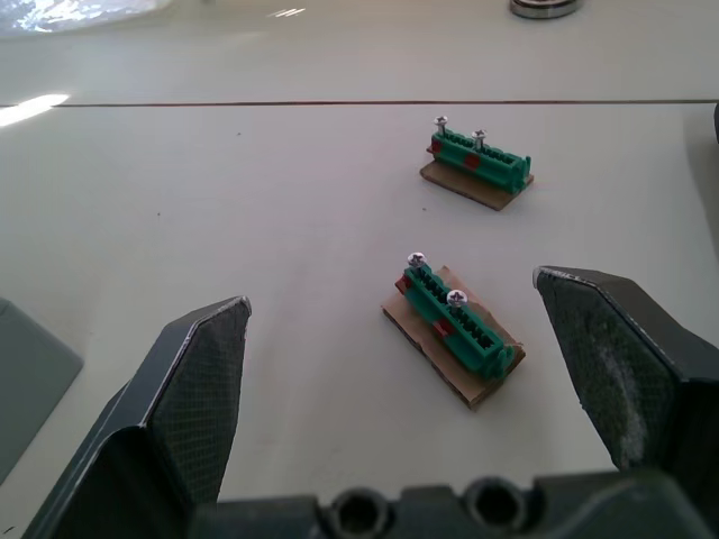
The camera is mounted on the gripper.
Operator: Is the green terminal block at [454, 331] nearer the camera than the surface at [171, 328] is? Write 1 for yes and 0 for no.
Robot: 0
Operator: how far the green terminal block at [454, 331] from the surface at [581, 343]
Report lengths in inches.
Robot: 2.3
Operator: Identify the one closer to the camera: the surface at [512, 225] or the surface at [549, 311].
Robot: surface at [549, 311]
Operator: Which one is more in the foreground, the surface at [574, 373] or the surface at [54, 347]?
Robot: surface at [574, 373]
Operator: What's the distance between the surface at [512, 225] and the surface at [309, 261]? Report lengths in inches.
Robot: 3.4
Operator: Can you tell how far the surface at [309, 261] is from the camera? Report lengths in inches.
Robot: 7.5
